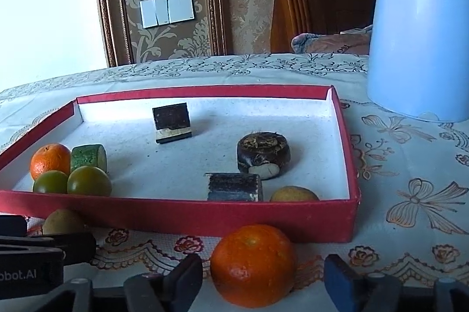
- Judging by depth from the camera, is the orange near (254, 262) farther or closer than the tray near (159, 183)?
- Closer.
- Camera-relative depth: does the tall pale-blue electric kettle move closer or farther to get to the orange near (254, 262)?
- Closer.
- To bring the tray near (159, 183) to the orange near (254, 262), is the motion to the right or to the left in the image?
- Right.
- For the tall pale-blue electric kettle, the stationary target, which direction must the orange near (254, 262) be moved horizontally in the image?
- Right.
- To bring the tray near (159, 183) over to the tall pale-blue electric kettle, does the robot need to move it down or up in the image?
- Up.
